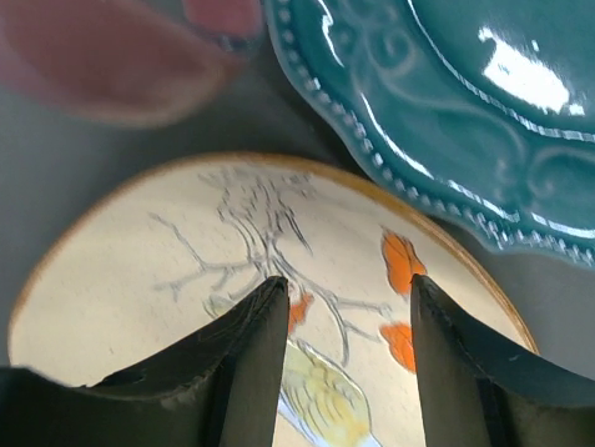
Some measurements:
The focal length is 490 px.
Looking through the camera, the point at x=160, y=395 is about 6.4 cm away.
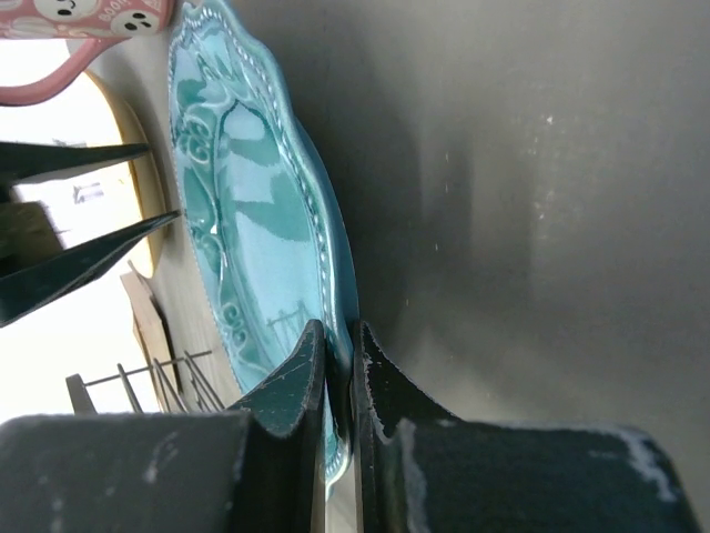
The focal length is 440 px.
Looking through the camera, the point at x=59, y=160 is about 24.0 cm away.
